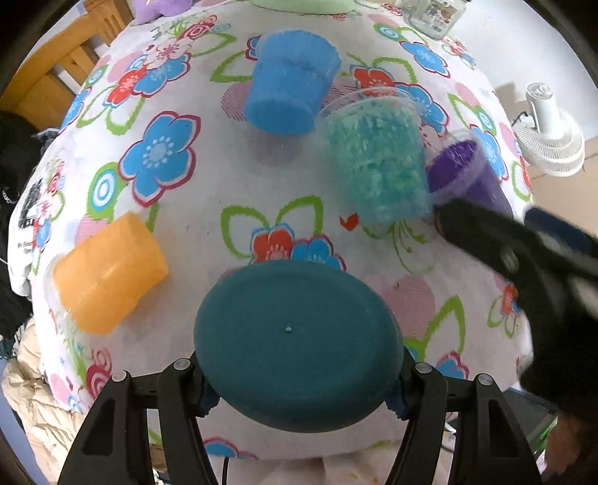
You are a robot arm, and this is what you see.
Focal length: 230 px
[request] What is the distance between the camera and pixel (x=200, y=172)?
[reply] Roughly 6.3 inches
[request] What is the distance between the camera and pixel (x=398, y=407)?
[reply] Roughly 2.7 inches
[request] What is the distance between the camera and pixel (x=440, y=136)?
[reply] Roughly 7.3 inches
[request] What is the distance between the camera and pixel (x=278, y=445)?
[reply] Roughly 6.1 inches
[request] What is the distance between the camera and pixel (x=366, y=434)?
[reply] Roughly 6.4 inches
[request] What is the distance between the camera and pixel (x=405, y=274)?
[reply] Roughly 6.8 inches
